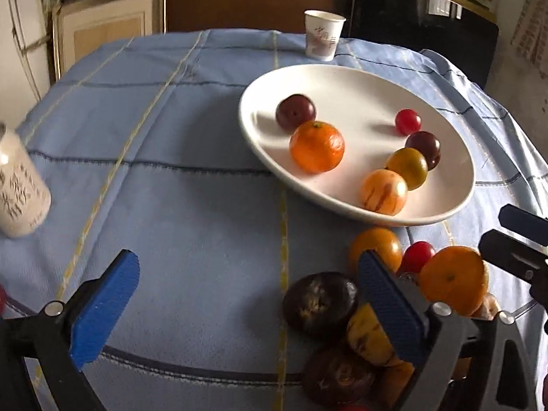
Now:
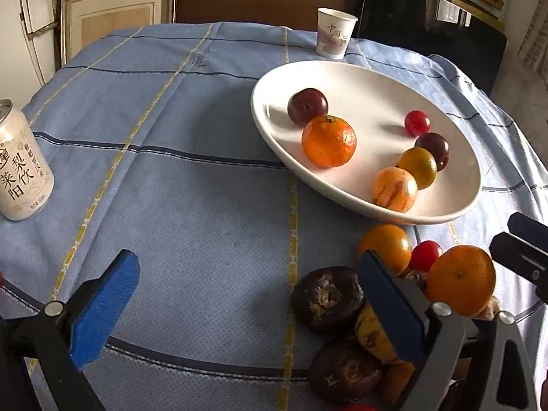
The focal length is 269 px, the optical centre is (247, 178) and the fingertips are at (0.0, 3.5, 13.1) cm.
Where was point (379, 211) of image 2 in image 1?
[368, 215]
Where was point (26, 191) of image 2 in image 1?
[24, 210]
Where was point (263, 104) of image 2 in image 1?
[251, 112]
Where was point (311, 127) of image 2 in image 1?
[299, 133]
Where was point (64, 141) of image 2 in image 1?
[59, 158]
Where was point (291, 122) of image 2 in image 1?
[279, 128]
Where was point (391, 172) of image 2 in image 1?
[380, 175]
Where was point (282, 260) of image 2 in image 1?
[274, 268]
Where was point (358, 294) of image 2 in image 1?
[349, 299]
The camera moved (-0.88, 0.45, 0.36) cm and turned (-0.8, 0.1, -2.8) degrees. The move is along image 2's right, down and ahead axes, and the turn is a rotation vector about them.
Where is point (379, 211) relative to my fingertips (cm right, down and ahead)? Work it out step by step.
Same point in image 1: (368, 215)
Lens distortion: too large to triangulate
Depth by eye ~ 16.0 cm
Right of the camera ~ 8.6 cm
Down from the camera ~ 2.2 cm
From the fingertips = (right, down, depth) - fingertips = (8.6, 2.2, 16.0) - (0.0, 3.5, 13.1) = (8.6, -1.3, 2.9) cm
Between the fingers? no
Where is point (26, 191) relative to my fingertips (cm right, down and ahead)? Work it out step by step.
Same point in image 1: (24, 210)
Lens distortion: too large to triangulate
Depth by eye ~ 16.2 cm
Right of the camera ~ -17.7 cm
Down from the camera ~ 1.1 cm
From the fingertips = (right, down, depth) - fingertips = (-17.7, 1.1, 16.2) - (0.0, 3.5, 13.1) = (-17.7, -2.4, 3.1) cm
Between the fingers? no
